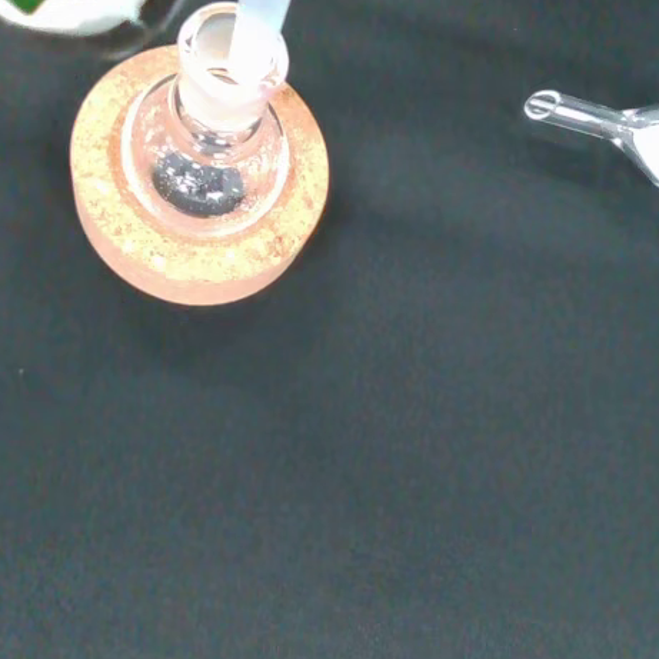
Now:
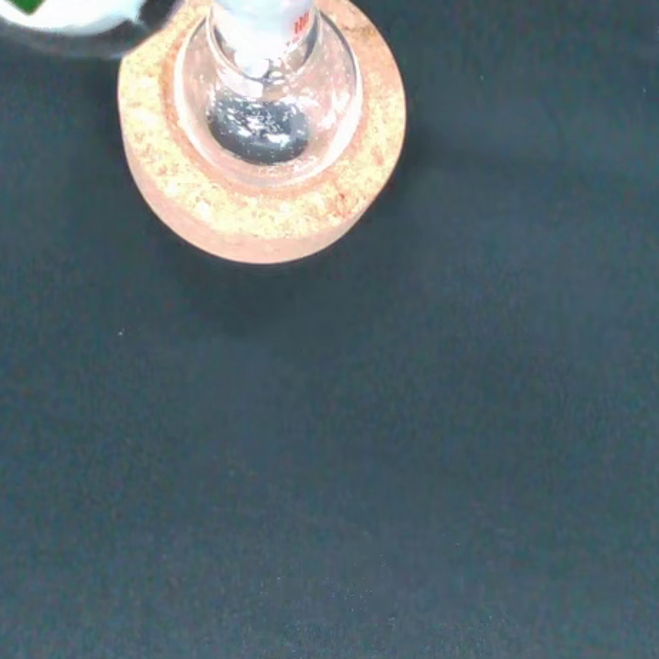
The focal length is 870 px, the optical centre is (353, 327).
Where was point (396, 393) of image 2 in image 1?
[321, 423]
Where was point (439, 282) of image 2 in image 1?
[361, 323]
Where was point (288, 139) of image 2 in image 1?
[226, 195]
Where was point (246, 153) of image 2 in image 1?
[190, 209]
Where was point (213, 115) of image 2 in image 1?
[160, 177]
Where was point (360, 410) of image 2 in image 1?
[287, 439]
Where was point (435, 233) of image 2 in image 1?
[358, 280]
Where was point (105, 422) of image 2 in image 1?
[50, 447]
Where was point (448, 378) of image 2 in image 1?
[368, 410]
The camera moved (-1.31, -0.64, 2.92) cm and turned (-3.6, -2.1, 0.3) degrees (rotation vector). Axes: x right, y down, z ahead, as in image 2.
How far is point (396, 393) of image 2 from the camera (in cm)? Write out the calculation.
Match in image 1: (321, 423)
Lens distortion: small
Corrected for the turn = (321, 423) rotated by (3.6, 2.1, -0.3) degrees = (353, 368)
Parallax in x = 353 - 396 = -43 px
Pixels from centre = 353 - 353 = 0 px
Depth = (focal length * move right - pixels from centre * move ahead) / parallax = (870 * (-1.31) - 0 * 2.92) / (-43) = (-1139.7 - 0) / (-43) = -1139.7 / (-43) = 26.5 cm
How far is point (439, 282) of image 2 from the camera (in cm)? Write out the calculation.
Match in image 1: (361, 323)
Lens distortion: small
Corrected for the turn = (361, 323) rotated by (3.6, 2.1, -0.3) degrees = (393, 268)
Parallax in x = 393 - 439 = -46 px
Pixels from centre = 393 - 353 = 40 px
Depth = (focal length * move right - pixels from centre * move ahead) / parallax = (870 * (-1.31) - 40 * 2.92) / (-46) = (-1139.7 - 116.8) / (-46) = -1256.5 / (-46) = 27.3 cm
